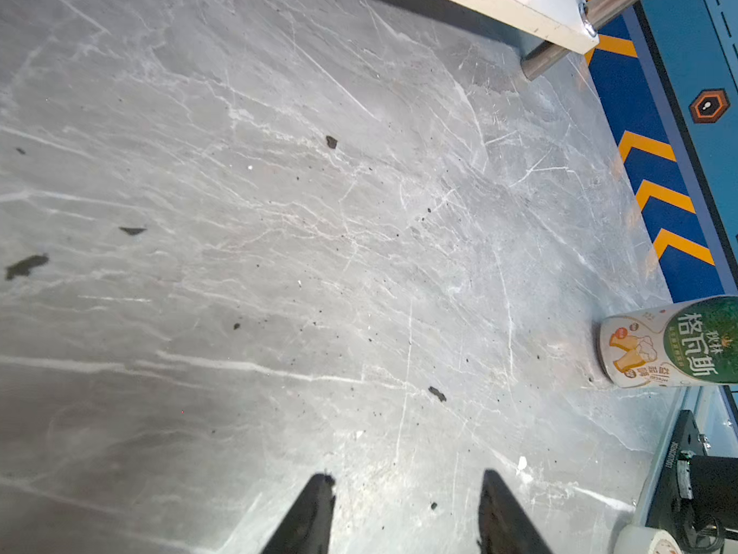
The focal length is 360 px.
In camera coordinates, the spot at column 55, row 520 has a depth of 11.0 centimeters.
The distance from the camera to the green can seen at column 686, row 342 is 26.1 centimeters.
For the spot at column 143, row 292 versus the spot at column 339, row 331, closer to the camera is the spot at column 143, row 292.
